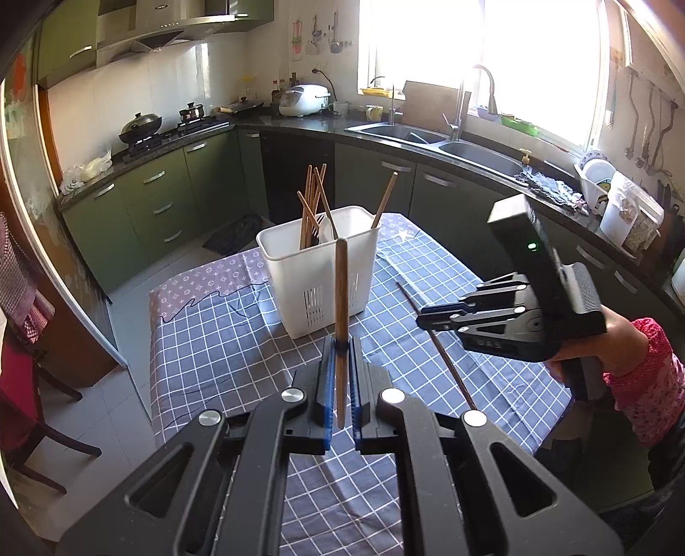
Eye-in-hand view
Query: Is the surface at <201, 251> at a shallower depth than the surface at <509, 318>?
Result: No.
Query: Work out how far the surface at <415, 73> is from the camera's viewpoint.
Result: Approx. 1144 mm.
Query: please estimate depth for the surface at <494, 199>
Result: Approx. 723 mm.
